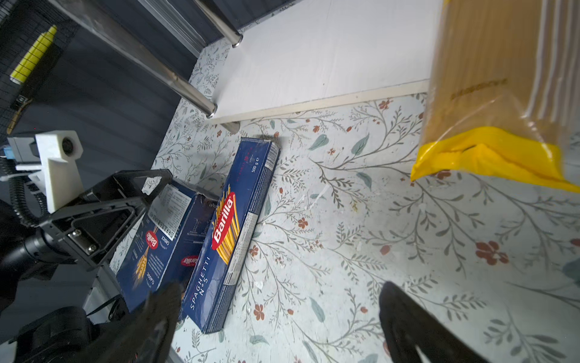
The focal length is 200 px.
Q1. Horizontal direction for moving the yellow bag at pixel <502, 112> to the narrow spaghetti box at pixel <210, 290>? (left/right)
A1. Left

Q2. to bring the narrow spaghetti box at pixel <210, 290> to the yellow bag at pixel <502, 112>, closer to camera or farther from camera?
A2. Closer

